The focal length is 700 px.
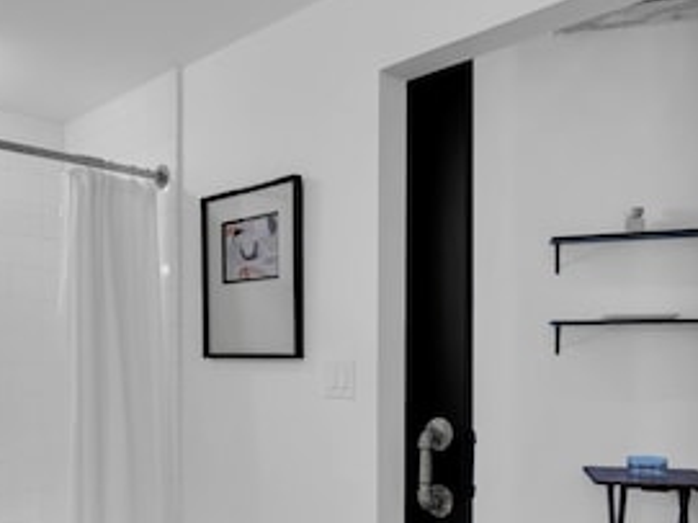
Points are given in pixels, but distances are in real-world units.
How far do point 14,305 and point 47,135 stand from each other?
0.90 metres

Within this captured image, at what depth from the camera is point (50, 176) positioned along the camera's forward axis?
11.5 ft

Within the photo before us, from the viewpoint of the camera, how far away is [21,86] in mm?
3090

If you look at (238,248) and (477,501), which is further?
(477,501)

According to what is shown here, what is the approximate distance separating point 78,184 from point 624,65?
3.20 metres

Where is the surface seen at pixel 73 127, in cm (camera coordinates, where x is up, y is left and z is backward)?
(67, 142, -359)

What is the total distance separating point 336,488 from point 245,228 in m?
0.99

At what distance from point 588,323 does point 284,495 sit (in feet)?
7.87

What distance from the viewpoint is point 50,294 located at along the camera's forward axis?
3.43m

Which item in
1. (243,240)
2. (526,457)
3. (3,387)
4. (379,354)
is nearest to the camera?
(379,354)

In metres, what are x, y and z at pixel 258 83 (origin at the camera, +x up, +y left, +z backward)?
(0.62, 0.34, -2.62)

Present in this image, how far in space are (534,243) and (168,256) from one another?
235cm

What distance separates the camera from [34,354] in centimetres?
333

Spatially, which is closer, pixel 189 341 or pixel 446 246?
pixel 446 246

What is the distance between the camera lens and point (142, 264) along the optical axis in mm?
2727

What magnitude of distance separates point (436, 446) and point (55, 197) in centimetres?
242

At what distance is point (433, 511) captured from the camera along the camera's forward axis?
2.10 metres

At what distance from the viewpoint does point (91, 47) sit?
2742 mm

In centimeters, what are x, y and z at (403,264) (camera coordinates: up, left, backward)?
(-2, -16, -225)

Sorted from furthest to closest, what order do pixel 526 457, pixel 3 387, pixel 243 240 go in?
pixel 526 457 → pixel 3 387 → pixel 243 240

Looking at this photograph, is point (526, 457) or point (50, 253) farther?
point (526, 457)

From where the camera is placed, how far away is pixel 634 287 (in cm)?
418

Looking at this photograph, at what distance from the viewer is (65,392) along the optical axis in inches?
98.1
